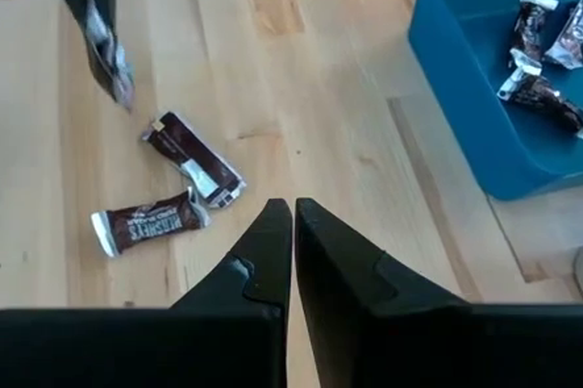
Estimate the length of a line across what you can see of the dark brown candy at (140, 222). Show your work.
Physical span ≈ 6.7 cm
Opposite edges: (99, 236), (199, 203)
Span in pixels = √((199 − 99)² + (236 − 203)²) = 105 px
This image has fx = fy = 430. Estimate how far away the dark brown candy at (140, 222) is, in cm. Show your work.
Depth = focal length × physical span / span in pixels = 430 × 6.7 / 105 = 27.4 cm
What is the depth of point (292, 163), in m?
0.315
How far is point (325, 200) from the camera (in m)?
0.302
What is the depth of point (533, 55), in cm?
34.7
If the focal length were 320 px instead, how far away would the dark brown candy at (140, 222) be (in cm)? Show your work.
Depth = focal length × physical span / span in pixels = 320 × 6.7 / 105 = 20.4 cm
